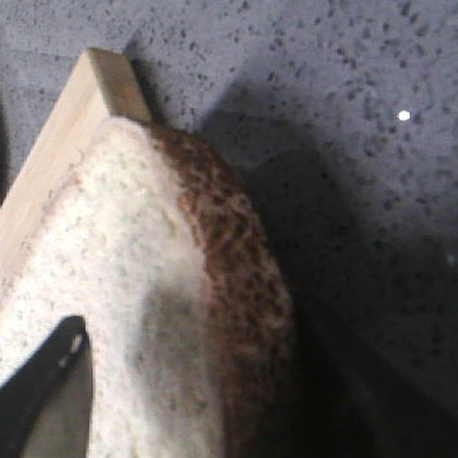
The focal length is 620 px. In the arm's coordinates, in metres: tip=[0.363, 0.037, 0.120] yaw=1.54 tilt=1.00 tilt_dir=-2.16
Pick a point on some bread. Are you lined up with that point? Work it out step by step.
Bread: pixel (148, 241)
Spot straight below the gripper: (201, 357)
Offset right in the picture ≈ -0.002 m
Offset up in the picture ≈ 0.022 m
Picture right, in the arm's axes = (cos(yaw), sin(yaw)) = (cos(1.54), sin(1.54)) = (0.031, 1.000)
Picture up, in the arm's axes = (-sin(yaw), cos(yaw)) = (-1.000, 0.031)
Move = offset right × picture right + offset up × picture up = -0.002 × (0.031, 1.000) + 0.022 × (-1.000, 0.031) = (-0.022, -0.001) m
New position = tip + move = (0.363, 0.037) + (-0.022, -0.001) = (0.341, 0.036) m
Length of the move = √((-0.022)² + (-0.001)²) = 0.022 m
Lined up (within 0.02 m)? 0.022 ≥ 0.02, so no
